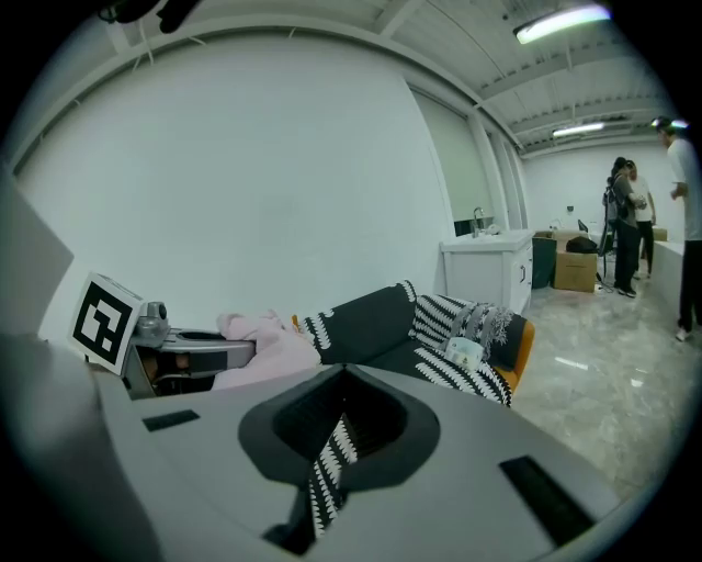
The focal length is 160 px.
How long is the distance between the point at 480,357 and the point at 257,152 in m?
1.215

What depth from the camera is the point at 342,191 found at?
0.734 m

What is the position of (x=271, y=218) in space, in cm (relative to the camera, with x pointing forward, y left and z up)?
(62.8, 32.8, 27.0)

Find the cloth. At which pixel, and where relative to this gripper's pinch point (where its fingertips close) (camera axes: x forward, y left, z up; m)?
(264,334), offset (0.072, 0.093, -0.005)

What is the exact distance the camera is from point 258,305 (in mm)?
643

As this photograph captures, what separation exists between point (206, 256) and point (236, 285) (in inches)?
6.79

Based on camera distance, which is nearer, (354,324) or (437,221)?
(354,324)

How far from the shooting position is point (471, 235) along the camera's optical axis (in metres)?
1.160

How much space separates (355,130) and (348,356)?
116.3cm

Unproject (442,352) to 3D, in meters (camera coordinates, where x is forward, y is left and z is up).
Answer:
(0.626, -0.386, -0.290)

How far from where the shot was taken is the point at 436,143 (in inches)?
45.37

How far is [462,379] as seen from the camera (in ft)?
1.555

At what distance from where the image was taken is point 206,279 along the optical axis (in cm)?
54.9

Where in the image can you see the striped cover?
(329, 451)

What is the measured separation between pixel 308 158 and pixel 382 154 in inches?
16.82

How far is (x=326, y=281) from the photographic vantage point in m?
0.749

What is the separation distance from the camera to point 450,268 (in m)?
1.005

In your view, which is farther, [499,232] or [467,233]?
[467,233]

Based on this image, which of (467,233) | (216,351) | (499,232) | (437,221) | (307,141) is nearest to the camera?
(216,351)
